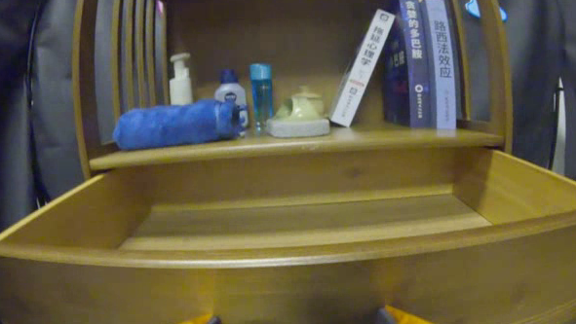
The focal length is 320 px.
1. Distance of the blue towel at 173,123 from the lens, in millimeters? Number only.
383
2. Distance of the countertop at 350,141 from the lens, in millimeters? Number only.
343
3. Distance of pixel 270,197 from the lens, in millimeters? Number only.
465
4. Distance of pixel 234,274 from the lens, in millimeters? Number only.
121
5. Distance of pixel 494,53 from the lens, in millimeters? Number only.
337
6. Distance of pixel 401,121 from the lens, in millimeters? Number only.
533
